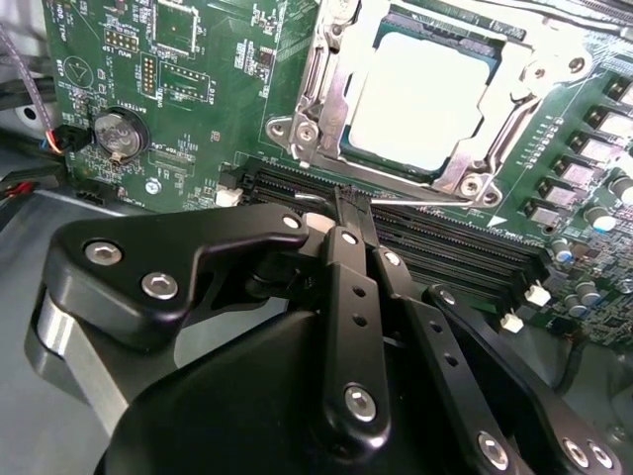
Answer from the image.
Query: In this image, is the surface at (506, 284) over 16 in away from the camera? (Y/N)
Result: N.
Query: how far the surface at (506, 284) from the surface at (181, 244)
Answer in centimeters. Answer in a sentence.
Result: Between the surface at (506, 284) and the surface at (181, 244), the distance is 15.9 cm.
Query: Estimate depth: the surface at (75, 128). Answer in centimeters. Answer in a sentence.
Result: Along the camera's viewing axis, the surface at (75, 128) is 17.4 cm out.
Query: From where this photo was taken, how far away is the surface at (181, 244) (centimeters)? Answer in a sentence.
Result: The camera sees the surface at (181, 244) at a depth of 8.6 cm.
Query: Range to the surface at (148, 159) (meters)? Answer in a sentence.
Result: The surface at (148, 159) sits 0.179 m from the camera.
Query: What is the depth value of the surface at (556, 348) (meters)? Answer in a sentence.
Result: From the lens, the surface at (556, 348) is about 0.200 m away.
